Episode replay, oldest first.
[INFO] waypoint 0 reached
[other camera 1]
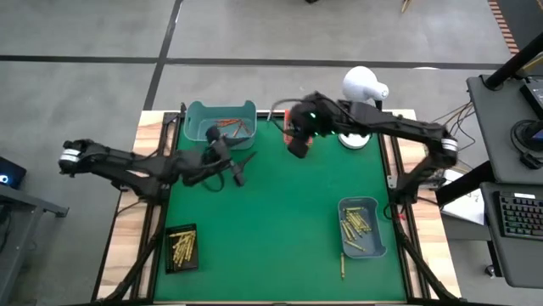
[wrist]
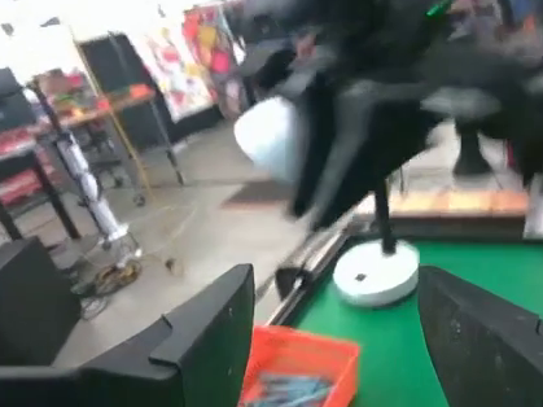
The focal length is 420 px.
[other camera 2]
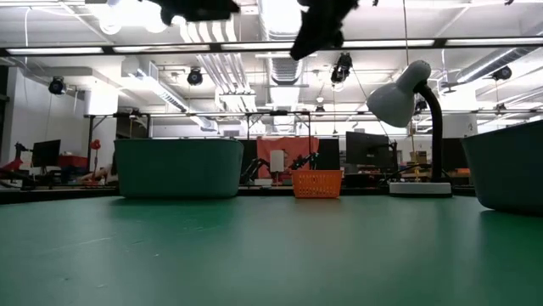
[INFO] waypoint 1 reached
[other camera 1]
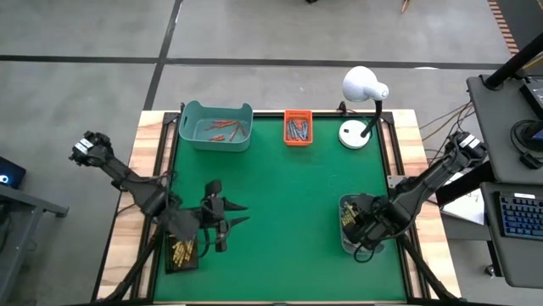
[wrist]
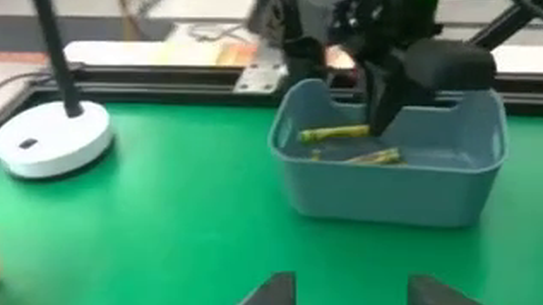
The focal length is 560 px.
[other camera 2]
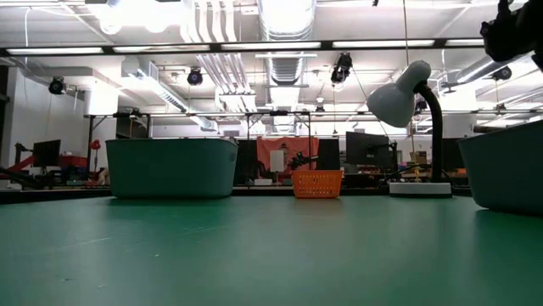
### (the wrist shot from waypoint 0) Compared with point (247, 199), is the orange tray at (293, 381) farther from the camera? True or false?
False.

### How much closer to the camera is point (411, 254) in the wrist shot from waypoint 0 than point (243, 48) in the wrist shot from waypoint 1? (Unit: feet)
0.8

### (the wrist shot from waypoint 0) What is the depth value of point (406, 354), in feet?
1.6

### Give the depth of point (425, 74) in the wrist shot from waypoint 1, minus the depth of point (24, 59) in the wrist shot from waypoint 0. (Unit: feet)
-12.9

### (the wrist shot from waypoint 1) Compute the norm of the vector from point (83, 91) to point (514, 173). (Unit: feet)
1.8

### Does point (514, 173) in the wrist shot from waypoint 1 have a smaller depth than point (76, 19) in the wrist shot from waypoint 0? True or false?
True.

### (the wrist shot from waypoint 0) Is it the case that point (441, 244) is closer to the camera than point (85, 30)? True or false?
True.

